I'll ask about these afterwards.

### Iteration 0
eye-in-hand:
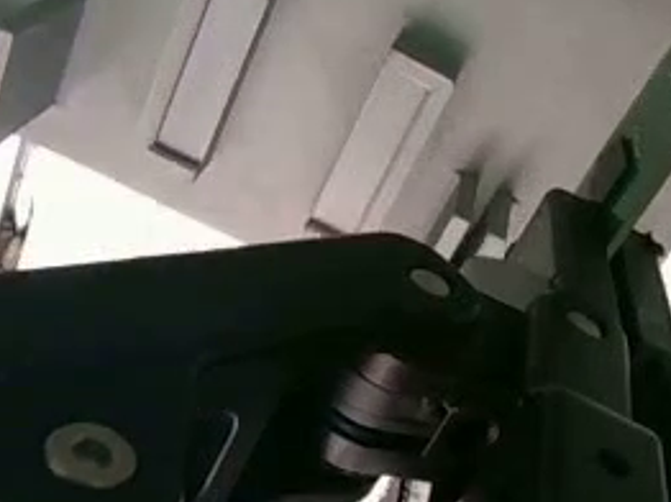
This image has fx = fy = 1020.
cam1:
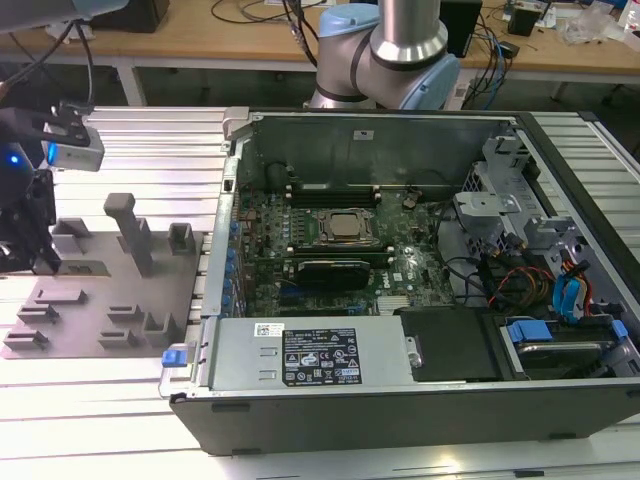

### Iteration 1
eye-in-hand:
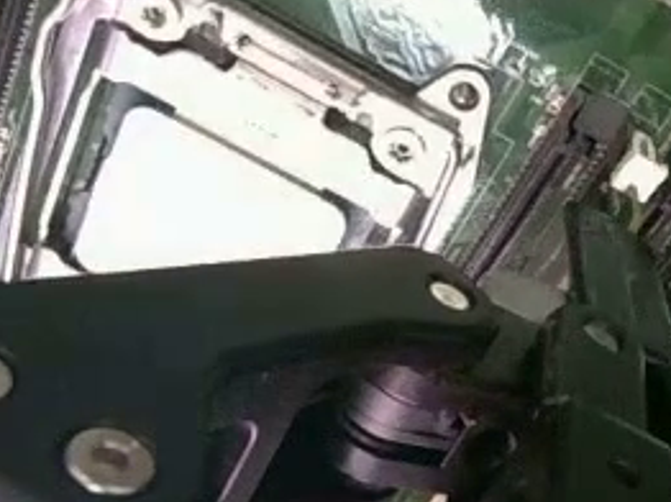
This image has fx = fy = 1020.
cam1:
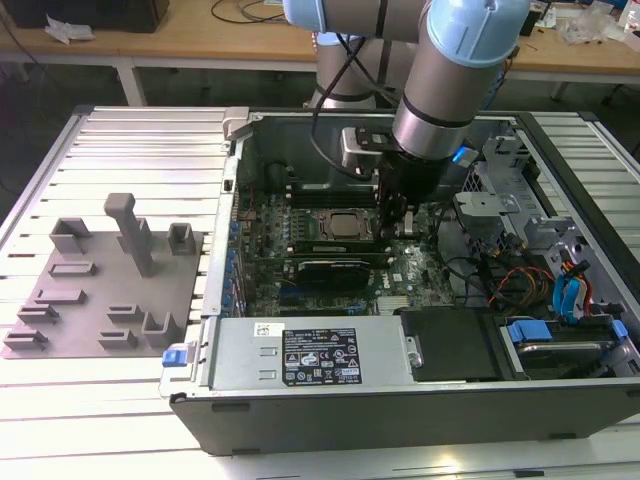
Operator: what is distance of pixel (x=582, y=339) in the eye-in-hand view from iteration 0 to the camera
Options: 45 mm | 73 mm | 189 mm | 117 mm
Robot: 117 mm
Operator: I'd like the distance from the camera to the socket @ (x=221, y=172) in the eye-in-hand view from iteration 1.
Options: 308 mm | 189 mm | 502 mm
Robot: 189 mm
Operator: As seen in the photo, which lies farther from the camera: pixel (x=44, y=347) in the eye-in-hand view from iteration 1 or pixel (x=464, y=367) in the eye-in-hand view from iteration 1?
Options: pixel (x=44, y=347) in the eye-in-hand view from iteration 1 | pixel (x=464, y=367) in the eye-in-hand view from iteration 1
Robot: pixel (x=464, y=367) in the eye-in-hand view from iteration 1
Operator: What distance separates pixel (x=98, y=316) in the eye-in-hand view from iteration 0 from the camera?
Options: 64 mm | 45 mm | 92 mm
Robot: 92 mm
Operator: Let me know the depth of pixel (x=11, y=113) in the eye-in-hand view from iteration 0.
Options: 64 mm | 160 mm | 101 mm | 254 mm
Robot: 254 mm
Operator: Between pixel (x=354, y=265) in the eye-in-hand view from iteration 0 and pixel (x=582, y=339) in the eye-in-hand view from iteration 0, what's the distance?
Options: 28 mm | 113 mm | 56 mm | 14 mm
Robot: 28 mm
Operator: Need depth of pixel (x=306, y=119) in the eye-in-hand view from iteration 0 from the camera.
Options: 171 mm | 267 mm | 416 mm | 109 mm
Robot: 267 mm
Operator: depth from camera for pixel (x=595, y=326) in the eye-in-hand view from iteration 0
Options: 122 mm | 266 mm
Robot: 122 mm
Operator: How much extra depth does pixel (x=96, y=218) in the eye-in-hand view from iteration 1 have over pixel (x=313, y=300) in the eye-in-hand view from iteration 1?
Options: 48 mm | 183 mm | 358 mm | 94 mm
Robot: 94 mm
